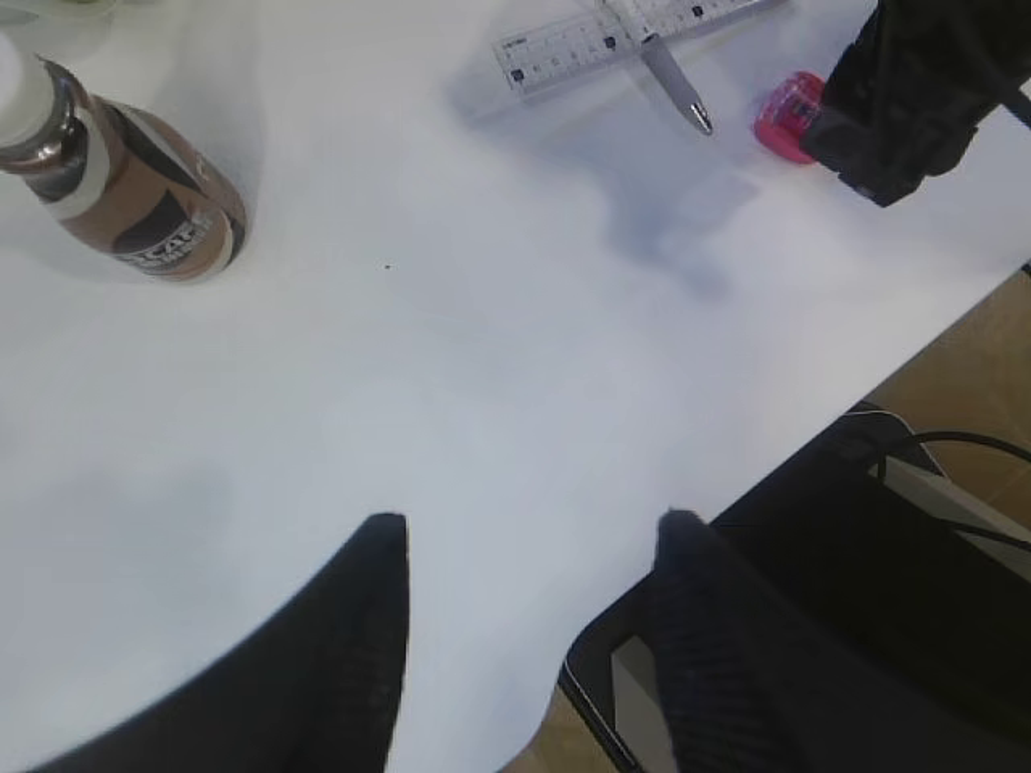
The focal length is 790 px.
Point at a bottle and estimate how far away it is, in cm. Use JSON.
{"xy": [108, 168], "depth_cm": 27.0}
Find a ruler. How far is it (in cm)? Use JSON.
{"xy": [542, 57], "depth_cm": 39.8}
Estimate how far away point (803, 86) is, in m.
0.381
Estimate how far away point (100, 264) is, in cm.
38.0
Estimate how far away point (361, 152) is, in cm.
39.1
